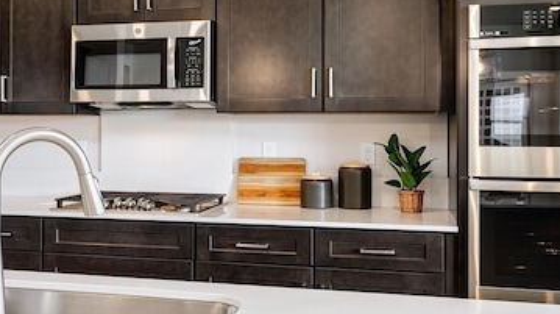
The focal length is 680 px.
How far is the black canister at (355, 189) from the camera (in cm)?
331.1
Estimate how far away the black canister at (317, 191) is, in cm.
334.6
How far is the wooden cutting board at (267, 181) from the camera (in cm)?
353.5
